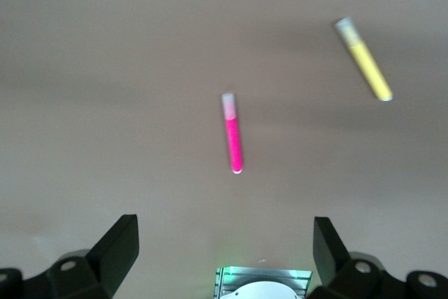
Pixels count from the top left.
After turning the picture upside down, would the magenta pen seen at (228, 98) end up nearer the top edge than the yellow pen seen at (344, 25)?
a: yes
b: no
a
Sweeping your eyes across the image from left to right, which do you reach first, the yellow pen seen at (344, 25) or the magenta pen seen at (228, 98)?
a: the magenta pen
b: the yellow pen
a
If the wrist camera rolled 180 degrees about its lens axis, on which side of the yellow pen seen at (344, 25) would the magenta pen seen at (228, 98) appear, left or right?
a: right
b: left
a
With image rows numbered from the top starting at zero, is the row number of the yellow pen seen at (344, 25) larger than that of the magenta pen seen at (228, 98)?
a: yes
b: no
b
